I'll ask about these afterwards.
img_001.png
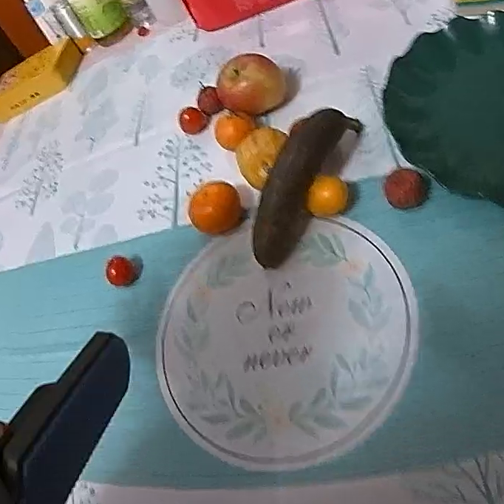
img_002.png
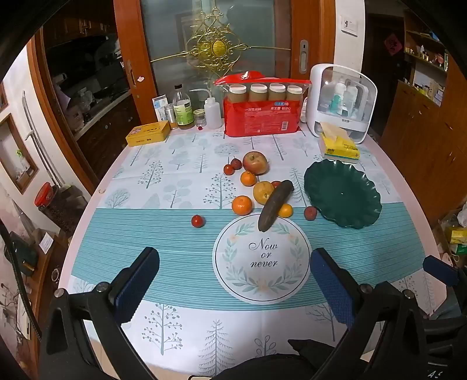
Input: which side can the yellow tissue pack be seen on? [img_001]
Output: left
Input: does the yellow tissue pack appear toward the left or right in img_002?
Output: right
